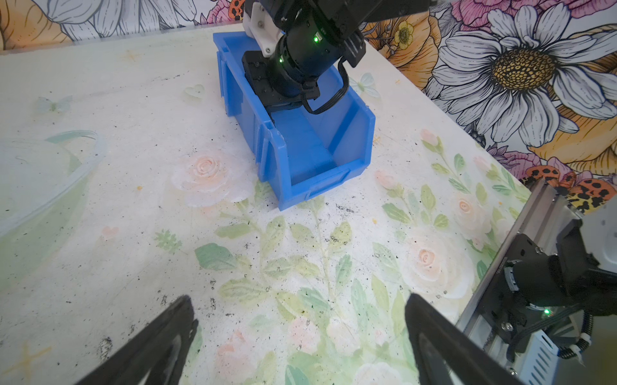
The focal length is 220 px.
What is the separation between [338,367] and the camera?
0.816 feet

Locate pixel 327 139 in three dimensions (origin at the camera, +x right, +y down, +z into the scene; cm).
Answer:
(4.6, -7.9, 38.9)

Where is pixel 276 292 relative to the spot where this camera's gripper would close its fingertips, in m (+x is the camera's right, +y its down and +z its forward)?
(-0.031, 0.073, 0.176)

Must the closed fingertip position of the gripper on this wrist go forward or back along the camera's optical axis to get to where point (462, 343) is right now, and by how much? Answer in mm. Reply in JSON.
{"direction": "back", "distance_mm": 27}

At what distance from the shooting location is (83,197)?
0.887 feet

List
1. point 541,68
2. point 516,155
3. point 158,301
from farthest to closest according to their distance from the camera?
point 516,155
point 541,68
point 158,301

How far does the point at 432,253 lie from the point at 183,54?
0.571 meters

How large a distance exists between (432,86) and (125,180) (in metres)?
0.742

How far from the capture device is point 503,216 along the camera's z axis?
0.425 m

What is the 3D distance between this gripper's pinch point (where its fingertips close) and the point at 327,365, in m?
0.210

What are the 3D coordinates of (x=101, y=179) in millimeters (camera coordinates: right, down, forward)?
(-265, -8, 285)

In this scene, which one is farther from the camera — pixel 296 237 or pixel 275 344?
pixel 296 237

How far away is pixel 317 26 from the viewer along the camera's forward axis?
19.7 cm

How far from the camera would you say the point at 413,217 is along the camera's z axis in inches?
14.72

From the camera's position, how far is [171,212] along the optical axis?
0.285 metres

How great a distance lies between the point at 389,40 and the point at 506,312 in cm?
67.9

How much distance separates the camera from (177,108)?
36.7 centimetres

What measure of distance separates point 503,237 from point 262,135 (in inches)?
18.35

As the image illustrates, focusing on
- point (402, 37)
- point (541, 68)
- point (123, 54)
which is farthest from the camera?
point (402, 37)

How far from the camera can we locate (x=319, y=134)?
403 millimetres

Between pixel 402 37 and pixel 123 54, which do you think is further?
pixel 402 37

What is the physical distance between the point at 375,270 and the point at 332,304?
0.080 metres

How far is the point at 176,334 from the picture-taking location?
0.262 feet

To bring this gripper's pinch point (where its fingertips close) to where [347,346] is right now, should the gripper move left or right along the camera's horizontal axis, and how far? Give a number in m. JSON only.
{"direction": "right", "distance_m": 0.056}

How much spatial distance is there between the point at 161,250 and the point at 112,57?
1.164 feet

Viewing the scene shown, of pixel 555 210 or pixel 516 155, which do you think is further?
pixel 516 155

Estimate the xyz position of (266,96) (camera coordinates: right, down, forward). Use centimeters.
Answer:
(-4.5, -10.7, 27.7)
